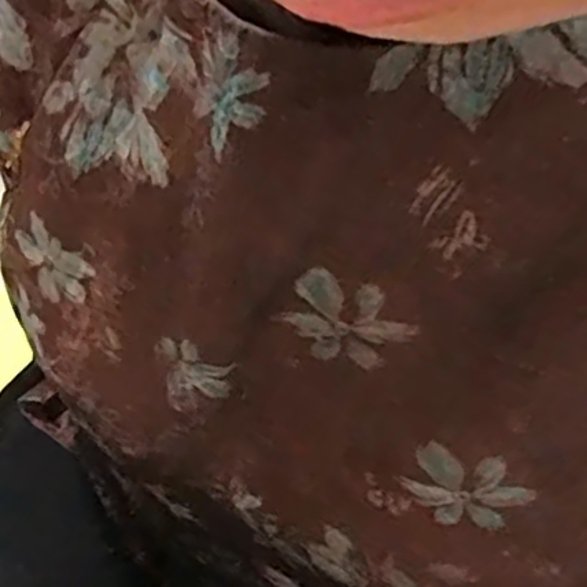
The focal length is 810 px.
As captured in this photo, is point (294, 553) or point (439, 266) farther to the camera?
point (294, 553)

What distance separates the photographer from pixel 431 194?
204 mm

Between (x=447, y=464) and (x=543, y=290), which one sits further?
(x=447, y=464)

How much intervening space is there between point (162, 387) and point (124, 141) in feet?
0.28

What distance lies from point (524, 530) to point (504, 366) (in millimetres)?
56

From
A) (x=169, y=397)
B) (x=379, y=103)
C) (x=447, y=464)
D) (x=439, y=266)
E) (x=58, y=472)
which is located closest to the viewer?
(x=379, y=103)

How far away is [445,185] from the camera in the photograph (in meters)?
0.20

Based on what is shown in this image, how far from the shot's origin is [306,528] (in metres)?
0.28

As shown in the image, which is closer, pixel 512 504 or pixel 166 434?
pixel 512 504

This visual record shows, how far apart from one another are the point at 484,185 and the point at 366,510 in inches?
4.58

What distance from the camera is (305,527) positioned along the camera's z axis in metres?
0.28

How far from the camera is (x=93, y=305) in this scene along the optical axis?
0.928 ft

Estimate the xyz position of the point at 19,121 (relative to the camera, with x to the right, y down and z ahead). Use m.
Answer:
(-0.097, -0.061, 0.284)

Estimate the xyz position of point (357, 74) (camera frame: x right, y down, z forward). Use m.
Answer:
(0.013, -0.048, 0.191)

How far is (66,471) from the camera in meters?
0.49

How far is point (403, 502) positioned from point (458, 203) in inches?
3.92

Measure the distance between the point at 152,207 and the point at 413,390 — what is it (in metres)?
0.10

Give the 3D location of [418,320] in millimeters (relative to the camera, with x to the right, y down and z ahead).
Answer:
(33, 8, 226)

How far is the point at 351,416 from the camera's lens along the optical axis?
0.829 ft

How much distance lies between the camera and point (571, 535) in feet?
0.80

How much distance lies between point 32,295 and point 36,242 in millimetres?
26

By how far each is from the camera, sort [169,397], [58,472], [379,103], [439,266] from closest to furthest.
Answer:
[379,103]
[439,266]
[169,397]
[58,472]

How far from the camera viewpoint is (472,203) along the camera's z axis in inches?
7.95
